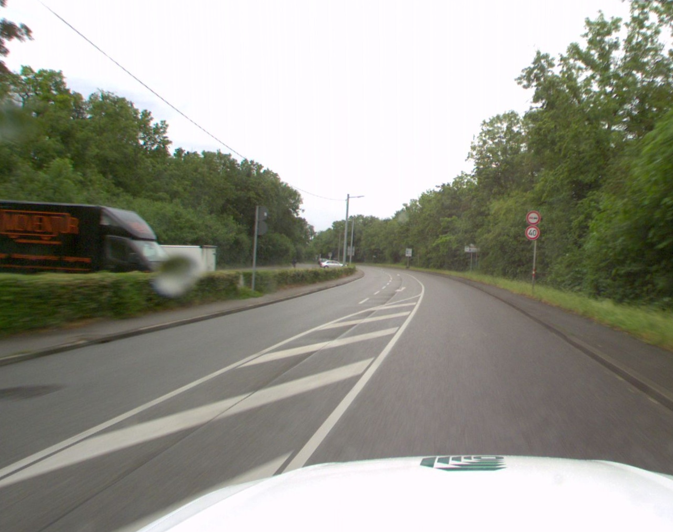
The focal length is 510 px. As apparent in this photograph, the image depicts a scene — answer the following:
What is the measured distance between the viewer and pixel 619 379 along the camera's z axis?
5940mm

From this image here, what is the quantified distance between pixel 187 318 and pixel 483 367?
364 inches

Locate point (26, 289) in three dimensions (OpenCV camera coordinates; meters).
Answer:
(-5.62, 0.43, 11.36)

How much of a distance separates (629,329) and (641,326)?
0.59m

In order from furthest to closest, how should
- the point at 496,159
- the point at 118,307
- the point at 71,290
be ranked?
the point at 496,159 → the point at 118,307 → the point at 71,290

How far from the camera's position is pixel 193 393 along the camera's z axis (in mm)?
6664

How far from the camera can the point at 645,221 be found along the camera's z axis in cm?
1159

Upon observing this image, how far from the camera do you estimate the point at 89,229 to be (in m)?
18.7

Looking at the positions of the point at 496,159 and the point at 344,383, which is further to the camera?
the point at 496,159

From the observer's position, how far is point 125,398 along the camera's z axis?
21.8 ft

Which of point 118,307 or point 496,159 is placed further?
point 496,159

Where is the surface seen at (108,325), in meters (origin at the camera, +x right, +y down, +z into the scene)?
(-4.76, 1.28, 12.73)

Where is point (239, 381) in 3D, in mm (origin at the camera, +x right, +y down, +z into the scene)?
(-1161, 1494, 7173)

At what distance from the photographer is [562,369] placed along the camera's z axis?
22.2 ft

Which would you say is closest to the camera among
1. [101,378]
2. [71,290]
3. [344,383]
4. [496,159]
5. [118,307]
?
[344,383]

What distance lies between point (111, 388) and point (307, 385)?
7.79 feet

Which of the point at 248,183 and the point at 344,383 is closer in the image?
the point at 344,383

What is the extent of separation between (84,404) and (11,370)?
284cm

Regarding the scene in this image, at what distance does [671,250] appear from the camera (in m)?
11.6

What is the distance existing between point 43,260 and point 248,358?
42.1ft

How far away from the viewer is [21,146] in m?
46.4

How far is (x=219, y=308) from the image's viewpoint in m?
17.4

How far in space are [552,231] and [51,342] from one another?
813 inches
